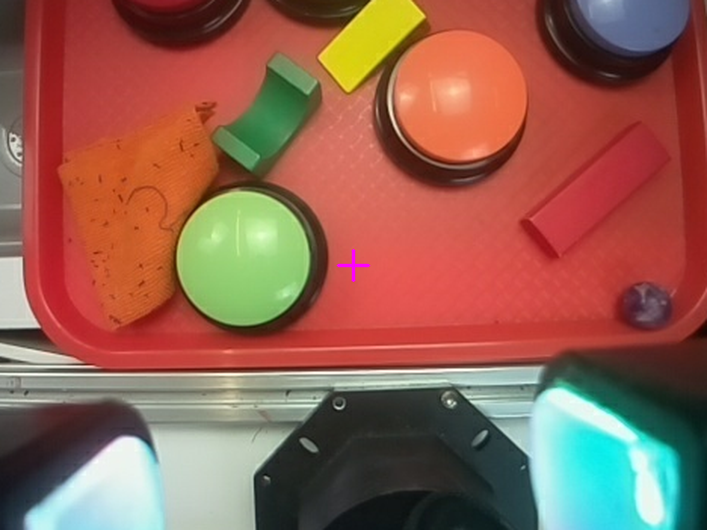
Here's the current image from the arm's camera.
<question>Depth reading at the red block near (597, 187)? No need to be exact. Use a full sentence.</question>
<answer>From the lens, the red block near (597, 187) is about 28 cm away.</answer>
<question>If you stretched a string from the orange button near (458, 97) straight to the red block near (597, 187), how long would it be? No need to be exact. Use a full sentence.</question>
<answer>The estimated distance from the red block near (597, 187) to the orange button near (458, 97) is 10 cm.</answer>
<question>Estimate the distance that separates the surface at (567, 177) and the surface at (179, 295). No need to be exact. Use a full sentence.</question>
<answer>A straight line from the surface at (567, 177) to the surface at (179, 295) would be 24 cm long.</answer>
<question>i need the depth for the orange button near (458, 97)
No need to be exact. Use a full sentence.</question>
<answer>The depth of the orange button near (458, 97) is 26 cm.</answer>
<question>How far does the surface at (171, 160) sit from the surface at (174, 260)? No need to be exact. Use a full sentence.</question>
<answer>The distance separating the surface at (174, 260) and the surface at (171, 160) is roughly 5 cm.</answer>
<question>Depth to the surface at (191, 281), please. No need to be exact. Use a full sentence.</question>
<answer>In camera coordinates, the surface at (191, 281) has a depth of 26 cm.</answer>
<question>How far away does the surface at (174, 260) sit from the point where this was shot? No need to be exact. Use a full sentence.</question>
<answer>From the lens, the surface at (174, 260) is about 27 cm away.</answer>
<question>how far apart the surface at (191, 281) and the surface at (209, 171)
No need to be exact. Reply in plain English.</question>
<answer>Straight-line distance, the surface at (191, 281) to the surface at (209, 171): 6 cm.</answer>
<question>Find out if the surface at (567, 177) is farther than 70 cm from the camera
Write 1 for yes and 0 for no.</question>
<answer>0</answer>
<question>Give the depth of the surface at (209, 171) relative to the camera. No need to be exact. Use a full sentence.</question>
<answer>In this image, the depth of the surface at (209, 171) is roughly 26 cm.</answer>
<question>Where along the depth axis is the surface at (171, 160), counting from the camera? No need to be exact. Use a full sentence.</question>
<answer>The surface at (171, 160) appears at a camera distance of 26 cm.</answer>
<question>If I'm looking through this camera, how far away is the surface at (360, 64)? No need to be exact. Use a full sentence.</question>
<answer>In this image, the depth of the surface at (360, 64) is roughly 28 cm.</answer>
